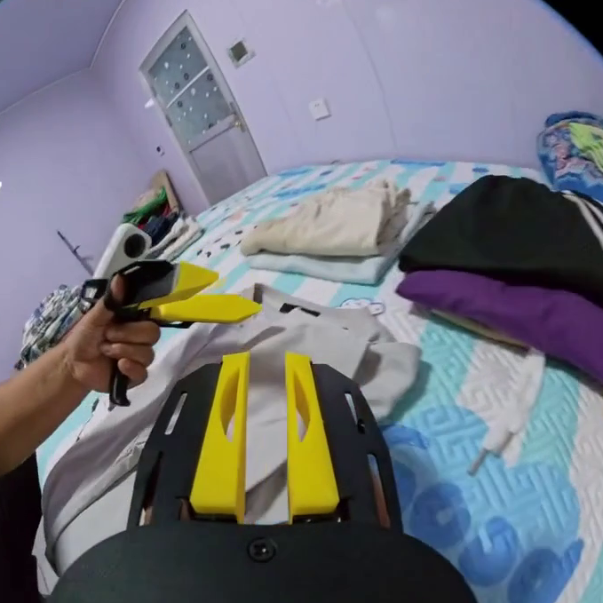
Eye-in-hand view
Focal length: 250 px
### What is the Euclidean distance between the spot at (301, 454) and the spot at (111, 330)? (Unit: centimeters) A rough figure will do.
around 20 centimetres

### Let me know the depth of the spot at (301, 454). (Unit: centimeters) A rough figure will do.
around 6 centimetres

### What's the straight distance from the spot at (201, 477) over to the spot at (150, 206)? (Unit: centimeters) A rough figure will do.
around 299 centimetres

### How much distance separates the camera from the spot at (207, 185)? (Unit: centimeters) A rough figure will do.
around 229 centimetres

### Give the depth of the spot at (111, 330) relative to the camera. (Unit: centimeters) A rough figure will do.
around 18 centimetres

### How far from the camera would you say the spot at (201, 477) is? (Unit: centimeters) A rough figure will do.
around 5 centimetres

### please estimate depth for the spot at (150, 206)
(Unit: centimeters) A rough figure will do.
around 234 centimetres

### Find the distance between the spot at (146, 338) and the camera. (Unit: centimeters) A rough figure will do.
around 19 centimetres

